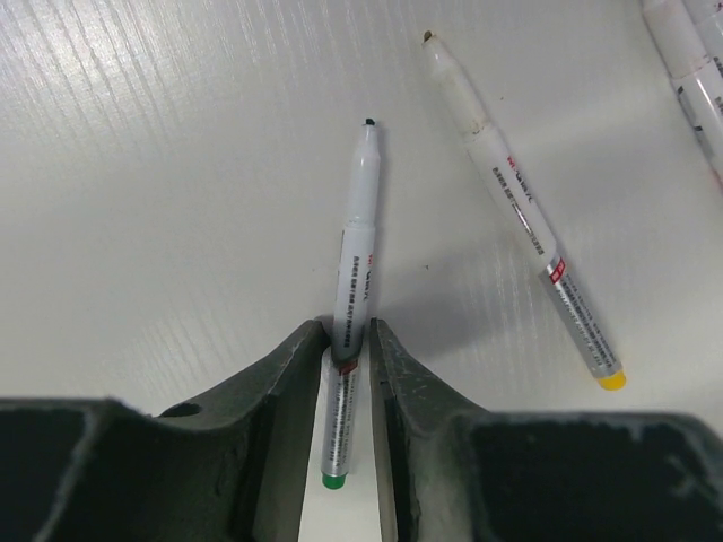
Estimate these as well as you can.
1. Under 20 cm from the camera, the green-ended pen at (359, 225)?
yep
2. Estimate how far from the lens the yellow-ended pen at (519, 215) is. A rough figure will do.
13 cm
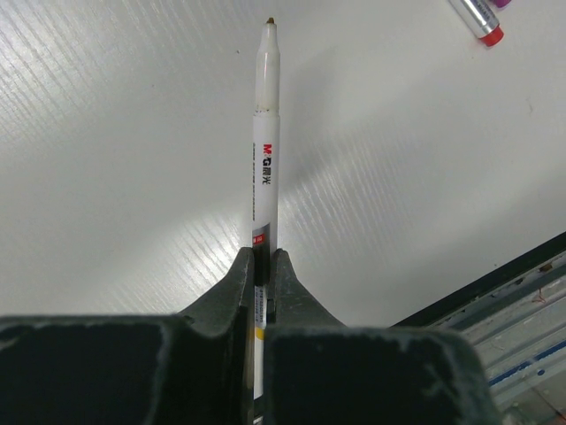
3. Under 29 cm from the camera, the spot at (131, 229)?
yep
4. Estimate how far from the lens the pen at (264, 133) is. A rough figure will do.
12 cm
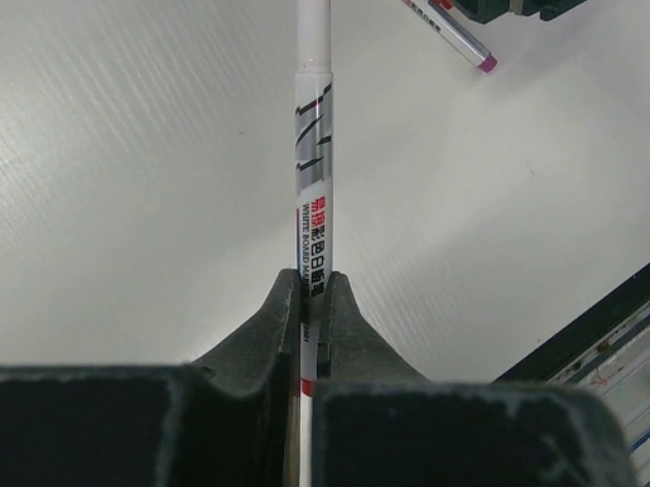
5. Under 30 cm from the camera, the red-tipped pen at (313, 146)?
yep
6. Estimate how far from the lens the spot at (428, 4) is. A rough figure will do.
26 cm
